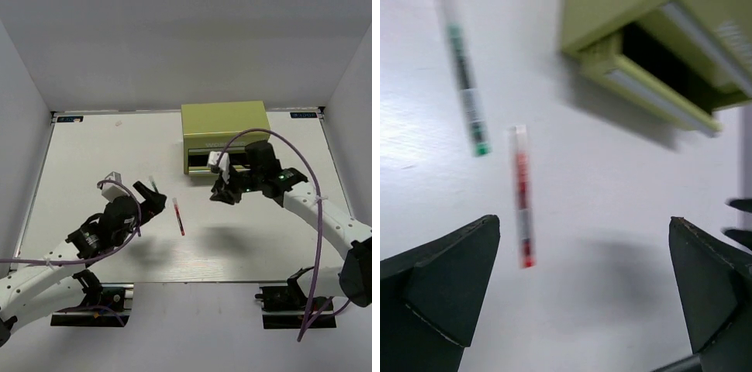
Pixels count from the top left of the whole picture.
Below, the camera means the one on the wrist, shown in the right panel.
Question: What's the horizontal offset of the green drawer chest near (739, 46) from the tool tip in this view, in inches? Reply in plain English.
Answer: Measured sideways from the fingers, the position of the green drawer chest near (739, 46) is 6.2 in to the right.

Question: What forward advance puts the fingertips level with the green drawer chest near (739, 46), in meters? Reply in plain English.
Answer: Measured along the approach axis, the fingertips are short of the green drawer chest near (739, 46) by 0.238 m.

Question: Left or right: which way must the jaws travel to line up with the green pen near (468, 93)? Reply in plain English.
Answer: From the hand's current position, the green pen near (468, 93) is to the left.

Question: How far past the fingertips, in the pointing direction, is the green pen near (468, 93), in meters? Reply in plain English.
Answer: Counting only the direction the gripper points, the green pen near (468, 93) is ahead of the jaw tips by 0.158 m.

